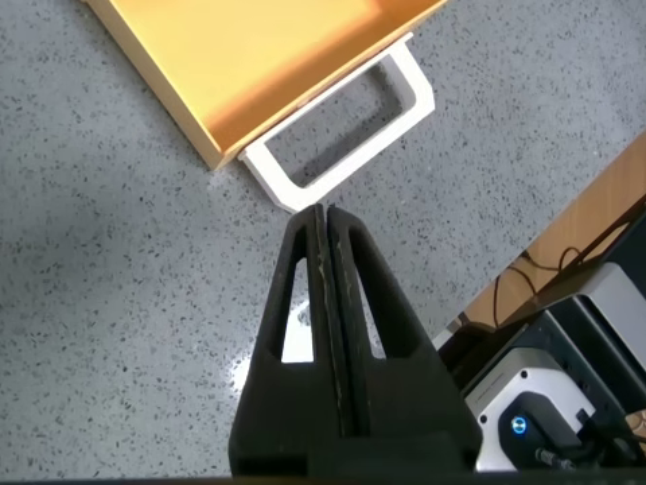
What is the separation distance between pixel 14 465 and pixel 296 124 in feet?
0.974

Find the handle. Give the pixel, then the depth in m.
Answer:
[345, 115], 0.343 m

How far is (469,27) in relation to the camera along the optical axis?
387mm

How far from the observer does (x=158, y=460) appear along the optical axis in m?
0.286

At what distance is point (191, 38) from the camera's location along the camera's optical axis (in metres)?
0.304

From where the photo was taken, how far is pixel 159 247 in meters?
0.292

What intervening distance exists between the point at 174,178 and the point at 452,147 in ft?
0.754

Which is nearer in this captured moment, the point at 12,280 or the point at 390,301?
the point at 390,301

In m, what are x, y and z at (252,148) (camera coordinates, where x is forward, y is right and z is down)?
(0.279, -0.046, -0.061)

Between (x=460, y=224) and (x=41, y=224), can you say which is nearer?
(x=41, y=224)

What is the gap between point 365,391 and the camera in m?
0.077

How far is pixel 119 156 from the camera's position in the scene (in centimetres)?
28.5

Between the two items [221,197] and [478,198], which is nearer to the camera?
[221,197]

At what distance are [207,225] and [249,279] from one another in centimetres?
4.9

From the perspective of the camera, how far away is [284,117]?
274 millimetres

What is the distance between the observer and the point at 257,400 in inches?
2.96

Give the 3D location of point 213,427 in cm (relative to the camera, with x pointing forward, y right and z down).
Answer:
(29.9, -7.7, 13.0)

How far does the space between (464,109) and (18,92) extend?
340 mm
